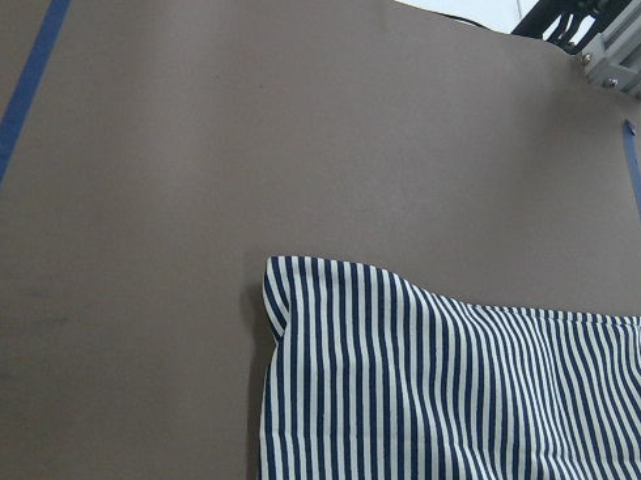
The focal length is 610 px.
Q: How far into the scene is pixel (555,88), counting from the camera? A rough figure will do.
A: 46 cm
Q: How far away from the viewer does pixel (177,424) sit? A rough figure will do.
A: 26 cm
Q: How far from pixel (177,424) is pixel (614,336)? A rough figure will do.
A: 25 cm
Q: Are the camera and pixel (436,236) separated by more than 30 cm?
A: yes
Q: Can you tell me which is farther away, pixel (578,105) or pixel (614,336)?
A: pixel (578,105)
